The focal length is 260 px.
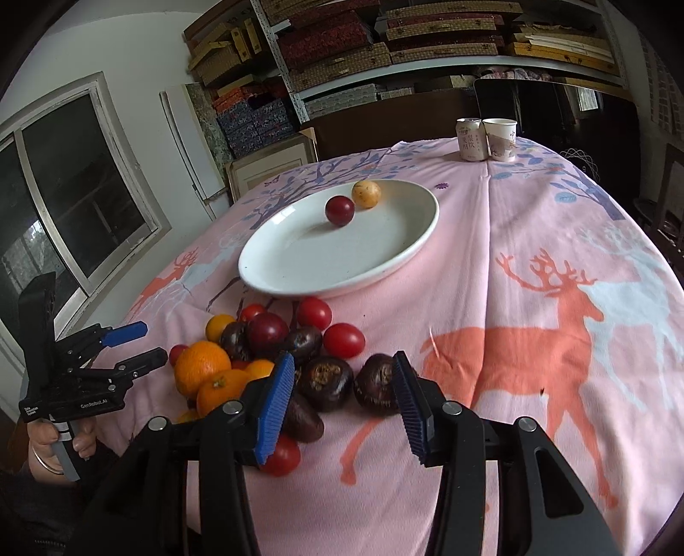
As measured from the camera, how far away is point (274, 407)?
8.6 centimetres

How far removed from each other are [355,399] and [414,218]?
0.228m

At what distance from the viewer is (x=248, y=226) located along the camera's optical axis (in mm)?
514

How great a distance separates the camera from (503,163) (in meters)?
0.405

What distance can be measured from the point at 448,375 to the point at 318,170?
2.236ft

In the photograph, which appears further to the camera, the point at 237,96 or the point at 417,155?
the point at 237,96

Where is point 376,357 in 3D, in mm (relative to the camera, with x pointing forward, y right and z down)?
(173, 22, 44)

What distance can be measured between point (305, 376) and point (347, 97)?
1.427 meters

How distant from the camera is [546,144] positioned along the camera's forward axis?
78.9cm

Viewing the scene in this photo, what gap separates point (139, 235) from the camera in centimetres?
112.9

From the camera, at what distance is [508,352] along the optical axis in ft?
0.507

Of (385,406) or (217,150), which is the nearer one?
(385,406)

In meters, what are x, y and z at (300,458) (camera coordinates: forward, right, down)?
(0.136, -0.027, 0.101)

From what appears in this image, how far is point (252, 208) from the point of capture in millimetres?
608

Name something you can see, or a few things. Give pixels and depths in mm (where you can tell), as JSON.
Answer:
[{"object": "can", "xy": [470, 139], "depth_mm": 422}, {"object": "red plum", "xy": [339, 210], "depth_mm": 343}, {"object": "white plate", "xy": [384, 256]}, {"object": "paper cup", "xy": [499, 139], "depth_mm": 385}, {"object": "yellow fruit", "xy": [366, 193], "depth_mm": 359}]

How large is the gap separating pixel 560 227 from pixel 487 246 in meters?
0.108

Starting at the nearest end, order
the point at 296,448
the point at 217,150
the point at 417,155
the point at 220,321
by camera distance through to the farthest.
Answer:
1. the point at 296,448
2. the point at 220,321
3. the point at 417,155
4. the point at 217,150

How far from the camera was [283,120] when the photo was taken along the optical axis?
4.303 ft
